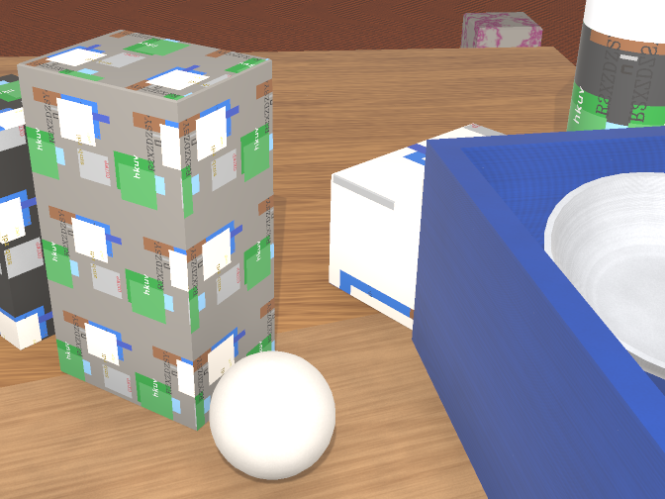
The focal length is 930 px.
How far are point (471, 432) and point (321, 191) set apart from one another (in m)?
0.303

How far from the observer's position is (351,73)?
947 mm

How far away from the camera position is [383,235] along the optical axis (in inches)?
20.65

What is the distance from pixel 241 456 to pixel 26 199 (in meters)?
0.184

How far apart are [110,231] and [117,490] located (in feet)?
0.382

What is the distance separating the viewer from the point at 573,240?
43.3cm

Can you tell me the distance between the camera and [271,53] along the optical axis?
1.003 meters

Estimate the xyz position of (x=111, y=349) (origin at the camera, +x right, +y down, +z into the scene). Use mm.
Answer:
(-110, 49, 458)

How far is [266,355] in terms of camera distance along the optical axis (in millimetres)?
410

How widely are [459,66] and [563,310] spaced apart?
68.0 cm

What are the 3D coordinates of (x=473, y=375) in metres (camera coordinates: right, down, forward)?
(0.064, 0.057, 0.423)

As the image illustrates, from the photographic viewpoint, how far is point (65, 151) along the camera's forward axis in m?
0.416

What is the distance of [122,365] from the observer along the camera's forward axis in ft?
1.507

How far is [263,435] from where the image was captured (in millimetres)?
390

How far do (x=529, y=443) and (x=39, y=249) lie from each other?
0.910ft

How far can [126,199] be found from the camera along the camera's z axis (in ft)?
1.340

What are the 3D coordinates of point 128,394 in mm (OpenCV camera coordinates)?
(-103, 73, 466)
